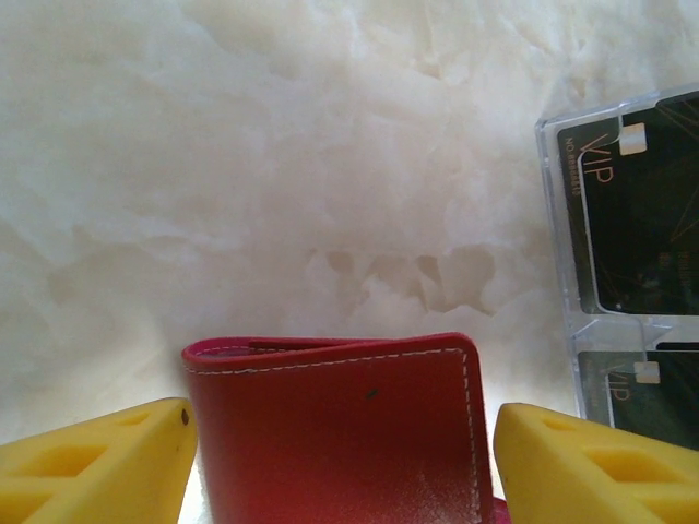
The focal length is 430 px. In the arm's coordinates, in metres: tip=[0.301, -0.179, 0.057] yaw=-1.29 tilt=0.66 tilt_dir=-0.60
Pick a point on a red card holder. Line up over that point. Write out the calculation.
Red card holder: pixel (329, 431)
Spot straight below the gripper: (345, 422)
Error right in the picture ~ -0.003 m
Error up in the picture ~ -0.002 m
Picture right, in the arm's axes = (cos(yaw), sin(yaw)) = (cos(-1.29), sin(-1.29)) = (0.277, -0.961)
Picture up, in the arm's axes = (-sin(yaw), cos(yaw)) = (0.961, 0.277)
Move = error right * picture right + error up * picture up = -0.003 * (0.277, -0.961) + (-0.002) * (0.961, 0.277) = (-0.003, 0.002) m
Target = tip + move = (0.301, -0.179) + (-0.003, 0.002) = (0.298, -0.177) m
Distance to move = sqrt((-0.003)**2 + 0.002**2) = 0.004 m
Lined up before the move (within 0.02 m)? 0.004 < 0.02, so yes
